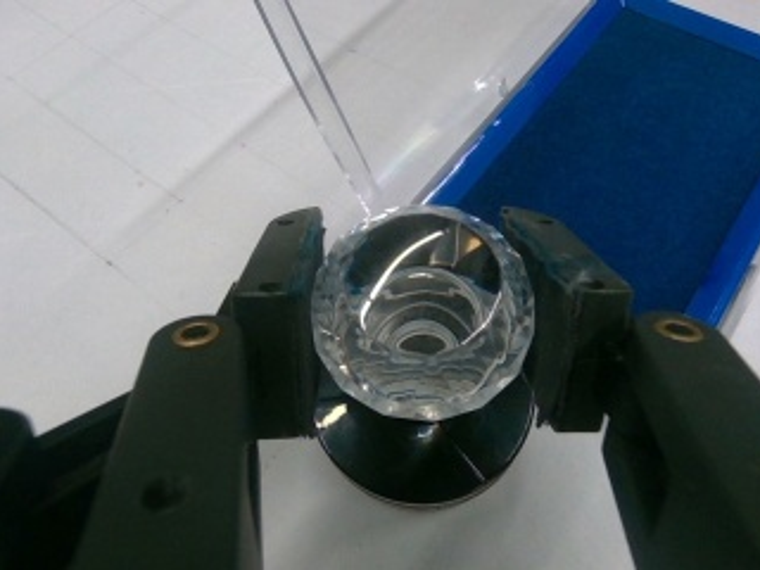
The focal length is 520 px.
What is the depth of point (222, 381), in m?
0.067
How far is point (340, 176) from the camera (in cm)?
17.5
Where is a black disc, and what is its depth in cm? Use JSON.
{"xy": [423, 464], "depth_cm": 9.9}
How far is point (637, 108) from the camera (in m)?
0.163
